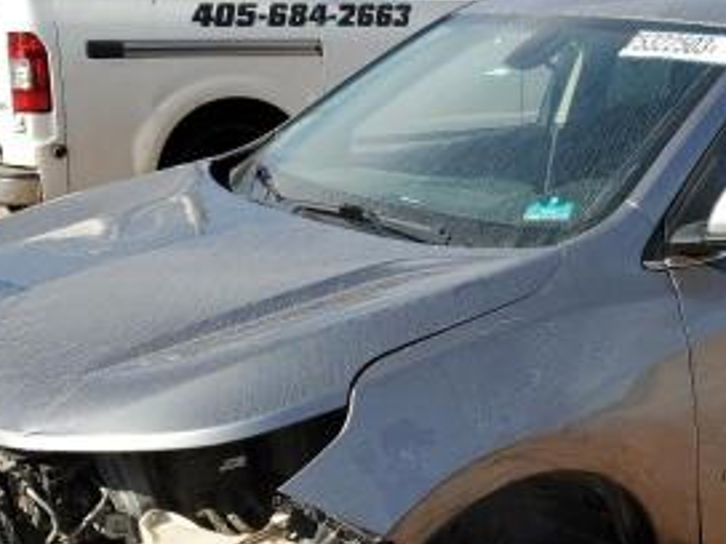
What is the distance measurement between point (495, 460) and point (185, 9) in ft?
20.2

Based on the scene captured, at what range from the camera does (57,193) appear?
819 centimetres

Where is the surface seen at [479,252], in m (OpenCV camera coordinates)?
(0.27, -0.05, 3.38)

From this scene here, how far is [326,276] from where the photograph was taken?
3.35m

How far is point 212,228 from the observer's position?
3889mm

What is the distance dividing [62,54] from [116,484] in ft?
18.1

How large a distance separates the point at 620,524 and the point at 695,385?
38 cm

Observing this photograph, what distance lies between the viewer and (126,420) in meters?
2.90

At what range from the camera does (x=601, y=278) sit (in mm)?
3284

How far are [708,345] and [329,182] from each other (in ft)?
4.06

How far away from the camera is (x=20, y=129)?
827 centimetres

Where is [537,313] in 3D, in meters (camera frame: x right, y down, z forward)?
(0.38, 0.09, 3.20)

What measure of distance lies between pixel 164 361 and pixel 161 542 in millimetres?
364

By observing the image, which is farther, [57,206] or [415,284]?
[57,206]

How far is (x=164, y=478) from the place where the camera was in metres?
3.10

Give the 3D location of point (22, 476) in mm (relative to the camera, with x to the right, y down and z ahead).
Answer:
(-698, 425, 3148)

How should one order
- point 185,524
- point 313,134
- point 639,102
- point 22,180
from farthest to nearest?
1. point 22,180
2. point 313,134
3. point 639,102
4. point 185,524

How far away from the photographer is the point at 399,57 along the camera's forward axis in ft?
15.7

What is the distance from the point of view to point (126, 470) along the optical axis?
3076mm

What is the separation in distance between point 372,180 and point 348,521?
1.35 meters

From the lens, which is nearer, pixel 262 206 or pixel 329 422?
pixel 329 422

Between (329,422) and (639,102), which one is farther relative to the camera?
(639,102)

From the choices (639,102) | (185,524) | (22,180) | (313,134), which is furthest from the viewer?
(22,180)
